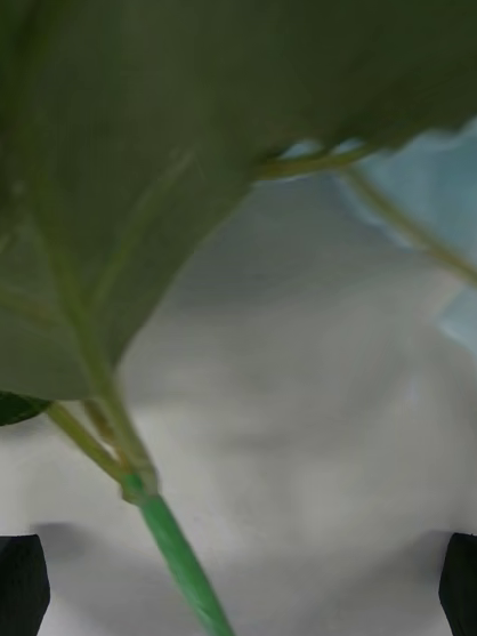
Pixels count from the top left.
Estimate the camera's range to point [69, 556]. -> 10.9 cm
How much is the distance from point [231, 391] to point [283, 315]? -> 2.0 cm
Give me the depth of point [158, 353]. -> 9.4 cm
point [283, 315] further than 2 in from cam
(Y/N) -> Y
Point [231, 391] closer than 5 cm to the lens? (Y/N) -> N
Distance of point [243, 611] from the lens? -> 11.1 cm
